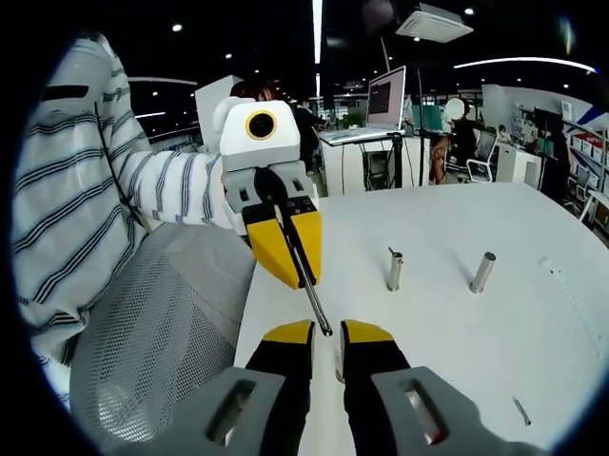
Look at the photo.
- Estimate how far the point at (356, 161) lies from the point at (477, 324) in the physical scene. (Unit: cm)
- 203.9 cm
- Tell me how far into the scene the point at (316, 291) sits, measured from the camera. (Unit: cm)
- 29.6 cm
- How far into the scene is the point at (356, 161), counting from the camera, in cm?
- 201.8 cm
